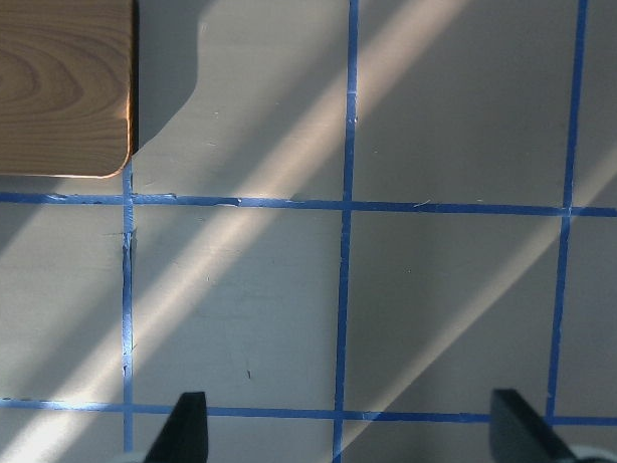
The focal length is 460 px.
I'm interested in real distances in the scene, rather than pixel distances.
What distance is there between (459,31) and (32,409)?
2.082 ft

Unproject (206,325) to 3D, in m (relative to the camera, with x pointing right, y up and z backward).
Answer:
(-0.114, -0.106, -0.522)

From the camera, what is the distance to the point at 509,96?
0.497 m

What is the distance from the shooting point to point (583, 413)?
52.5cm

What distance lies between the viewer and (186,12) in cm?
49.3

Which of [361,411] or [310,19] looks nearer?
[310,19]

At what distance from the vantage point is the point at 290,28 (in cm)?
49.3

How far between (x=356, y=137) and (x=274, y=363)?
0.876ft

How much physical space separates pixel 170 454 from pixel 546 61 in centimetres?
53.2

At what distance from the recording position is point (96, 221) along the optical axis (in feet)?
1.683

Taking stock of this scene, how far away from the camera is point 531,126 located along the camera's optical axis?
0.499 metres

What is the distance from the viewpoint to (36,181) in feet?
1.674

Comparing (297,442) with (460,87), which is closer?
(460,87)

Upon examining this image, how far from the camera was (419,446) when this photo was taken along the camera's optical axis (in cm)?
53.0

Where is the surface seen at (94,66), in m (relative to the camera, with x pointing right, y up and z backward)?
(-0.227, 0.175, -0.494)

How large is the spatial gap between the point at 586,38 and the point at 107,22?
0.509 m

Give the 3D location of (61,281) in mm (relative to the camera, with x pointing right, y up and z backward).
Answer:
(-275, -56, -519)

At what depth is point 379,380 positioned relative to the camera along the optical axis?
52.4 centimetres

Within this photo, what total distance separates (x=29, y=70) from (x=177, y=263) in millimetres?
258

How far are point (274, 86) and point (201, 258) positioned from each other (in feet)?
0.667
